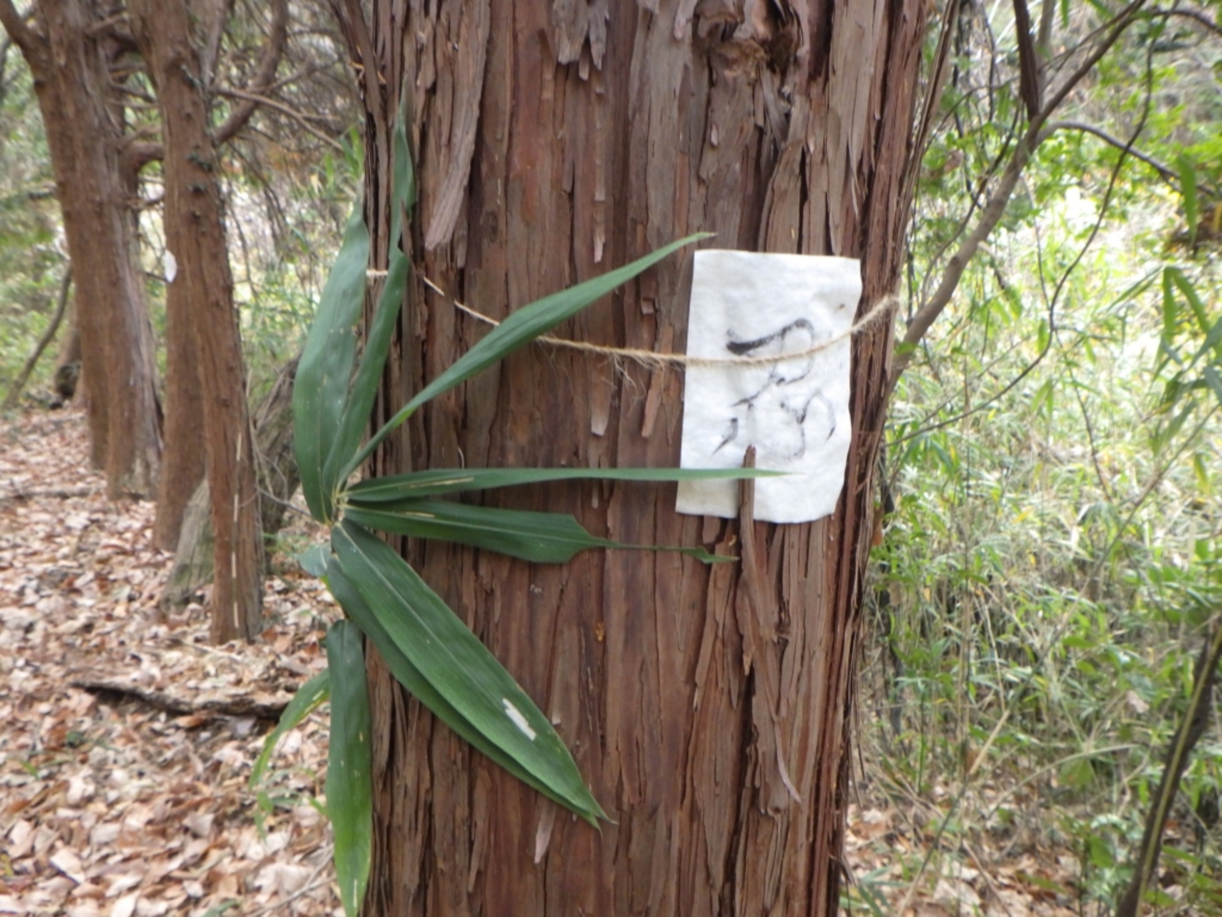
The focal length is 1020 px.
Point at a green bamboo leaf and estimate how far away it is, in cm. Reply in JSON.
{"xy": [526, 475], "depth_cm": 53.8}
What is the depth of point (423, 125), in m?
0.569
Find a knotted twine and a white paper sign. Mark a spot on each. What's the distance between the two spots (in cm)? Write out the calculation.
Knotted twine: pixel (680, 358), depth ≈ 54.5 cm
White paper sign: pixel (771, 385), depth ≈ 55.3 cm
Gap in the image plane ≈ 5.1 cm
Depth gap = 55.3 − 54.5 = 0.8 cm
Total distance = √(gap in the image plane² + depth gap²) = √(5.1² + 0.8²) = 5.2 cm
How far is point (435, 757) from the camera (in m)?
0.602
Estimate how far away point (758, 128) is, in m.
0.537
